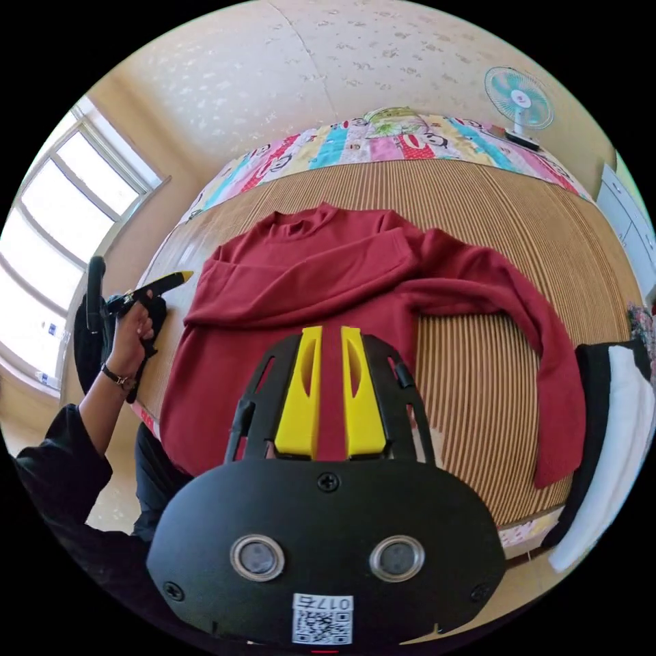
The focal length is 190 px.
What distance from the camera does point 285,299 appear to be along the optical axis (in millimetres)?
284

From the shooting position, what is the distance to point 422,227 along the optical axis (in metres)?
0.299

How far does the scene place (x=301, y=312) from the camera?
0.902 feet

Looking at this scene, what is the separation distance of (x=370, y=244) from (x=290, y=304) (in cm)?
15.5

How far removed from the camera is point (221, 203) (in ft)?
2.099

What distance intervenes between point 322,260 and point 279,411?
258 mm

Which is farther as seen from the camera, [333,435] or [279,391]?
[333,435]

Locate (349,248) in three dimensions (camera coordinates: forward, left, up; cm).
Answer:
(28.2, -3.0, 13.5)

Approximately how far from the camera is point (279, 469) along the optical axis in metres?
0.047

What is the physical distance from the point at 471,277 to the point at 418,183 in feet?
1.023

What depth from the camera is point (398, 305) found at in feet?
0.792

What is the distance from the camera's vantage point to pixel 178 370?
31.3 centimetres

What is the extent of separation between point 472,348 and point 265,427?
256 millimetres

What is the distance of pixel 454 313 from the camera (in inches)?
8.92

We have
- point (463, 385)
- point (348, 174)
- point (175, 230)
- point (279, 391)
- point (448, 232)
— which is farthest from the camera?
point (175, 230)

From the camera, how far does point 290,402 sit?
0.240 ft

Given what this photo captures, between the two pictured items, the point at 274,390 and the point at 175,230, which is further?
the point at 175,230

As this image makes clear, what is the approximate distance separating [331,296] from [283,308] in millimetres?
74

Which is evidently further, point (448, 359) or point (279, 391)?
point (448, 359)

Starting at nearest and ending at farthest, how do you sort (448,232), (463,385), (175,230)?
(463,385) < (448,232) < (175,230)

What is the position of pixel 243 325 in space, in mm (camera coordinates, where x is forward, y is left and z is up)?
(302, 145, 15)

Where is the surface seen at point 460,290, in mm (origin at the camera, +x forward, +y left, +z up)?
(208, -165, 57)

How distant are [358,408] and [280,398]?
32mm
